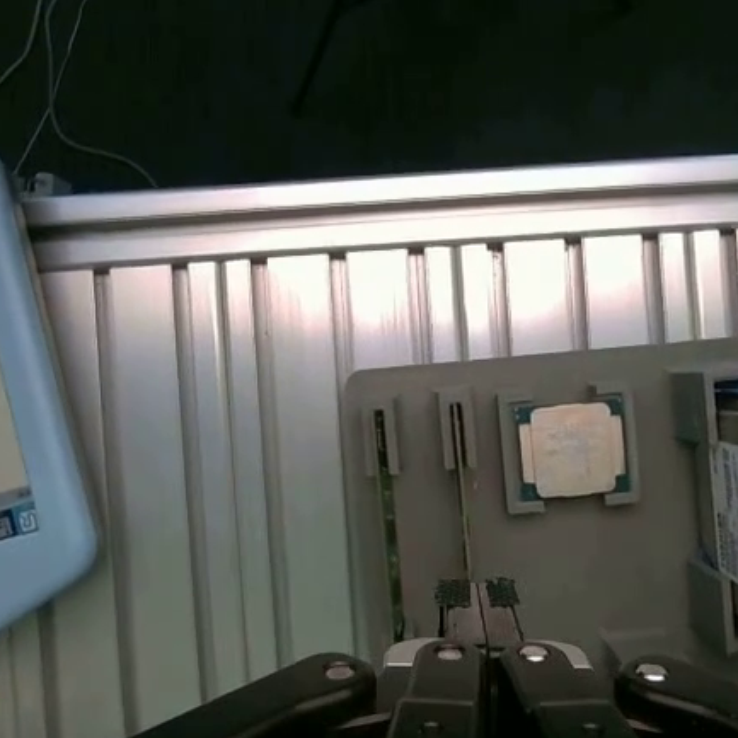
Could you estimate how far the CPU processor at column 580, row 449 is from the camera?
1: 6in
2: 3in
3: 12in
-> 3
